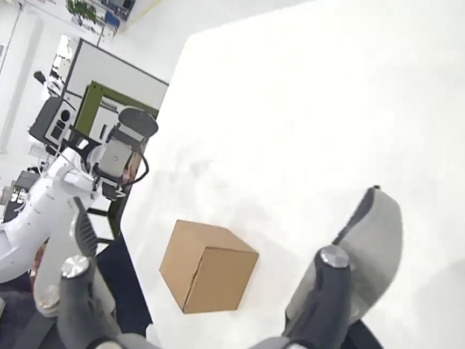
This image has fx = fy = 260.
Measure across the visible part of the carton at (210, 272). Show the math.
Actual size ≈ 11.8 cm
Endpoints: (163, 255), (246, 286)
Size in pixels = √((246 − 163)² + (286 − 255)²) = 89 px
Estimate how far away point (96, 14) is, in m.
5.345
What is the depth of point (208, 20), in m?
2.432
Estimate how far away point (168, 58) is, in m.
3.027
